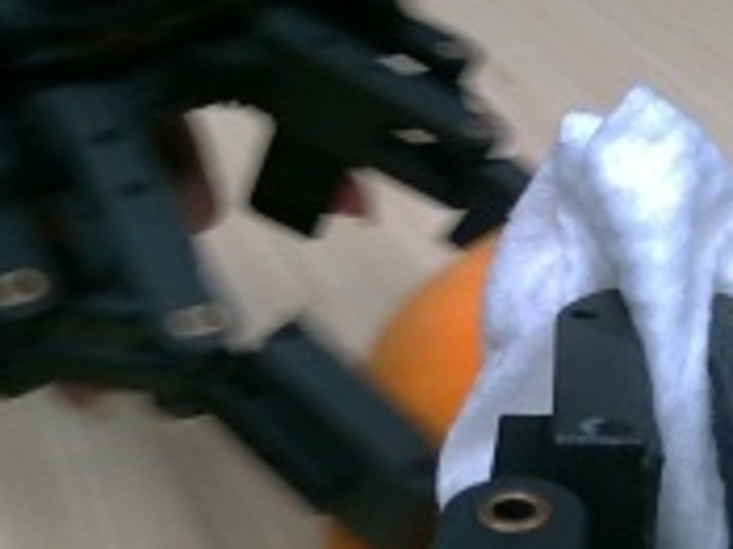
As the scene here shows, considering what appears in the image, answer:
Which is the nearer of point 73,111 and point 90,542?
point 73,111

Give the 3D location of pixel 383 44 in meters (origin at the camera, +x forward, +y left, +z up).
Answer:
(0.195, -0.004, 0.048)

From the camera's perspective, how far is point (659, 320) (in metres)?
0.090

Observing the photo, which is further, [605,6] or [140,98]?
[605,6]

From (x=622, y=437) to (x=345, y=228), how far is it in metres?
0.289

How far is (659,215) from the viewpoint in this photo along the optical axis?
0.102 metres

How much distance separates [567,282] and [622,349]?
1.19 inches

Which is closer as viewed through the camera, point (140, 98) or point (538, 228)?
point (538, 228)

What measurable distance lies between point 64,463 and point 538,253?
0.627ft

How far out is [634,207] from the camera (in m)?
0.104

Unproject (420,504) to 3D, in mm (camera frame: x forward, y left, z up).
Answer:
(131, -8, -33)

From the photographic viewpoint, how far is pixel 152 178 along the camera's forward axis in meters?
0.150

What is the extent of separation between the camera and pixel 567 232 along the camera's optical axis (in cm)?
12.1

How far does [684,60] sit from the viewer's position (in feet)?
1.541

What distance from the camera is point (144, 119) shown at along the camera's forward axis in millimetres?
169

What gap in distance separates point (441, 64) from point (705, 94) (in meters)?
0.297

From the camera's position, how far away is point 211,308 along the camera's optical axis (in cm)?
13.7
